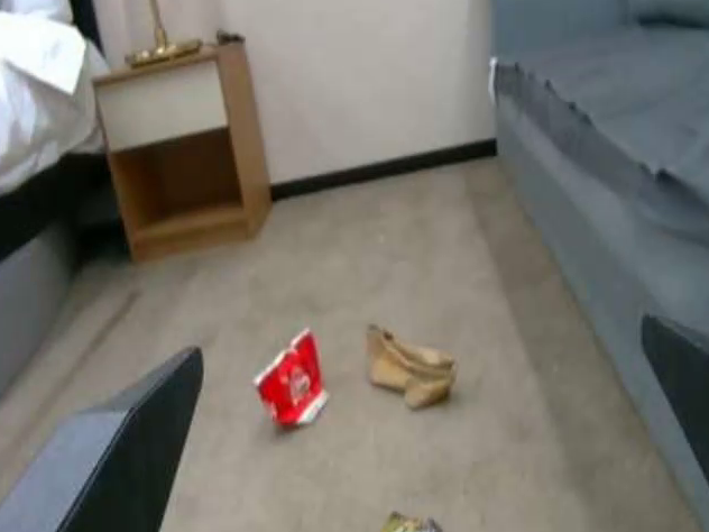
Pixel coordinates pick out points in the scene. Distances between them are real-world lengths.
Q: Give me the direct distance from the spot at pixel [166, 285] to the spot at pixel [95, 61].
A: approximately 67 centimetres
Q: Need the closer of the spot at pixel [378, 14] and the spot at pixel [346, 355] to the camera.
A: the spot at pixel [346, 355]
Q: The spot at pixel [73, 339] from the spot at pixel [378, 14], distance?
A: approximately 118 centimetres
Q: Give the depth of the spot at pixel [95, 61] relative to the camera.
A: approximately 183 centimetres
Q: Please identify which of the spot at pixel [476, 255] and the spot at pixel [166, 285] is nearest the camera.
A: the spot at pixel [476, 255]
